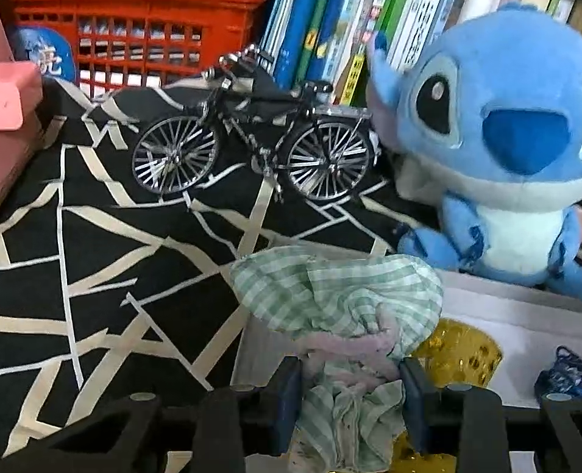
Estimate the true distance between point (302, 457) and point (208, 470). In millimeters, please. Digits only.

76

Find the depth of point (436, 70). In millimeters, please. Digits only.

240

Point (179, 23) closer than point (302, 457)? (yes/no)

no

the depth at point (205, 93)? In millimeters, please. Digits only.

296

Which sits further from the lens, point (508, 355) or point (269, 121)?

point (269, 121)

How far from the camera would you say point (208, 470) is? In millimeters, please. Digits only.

66

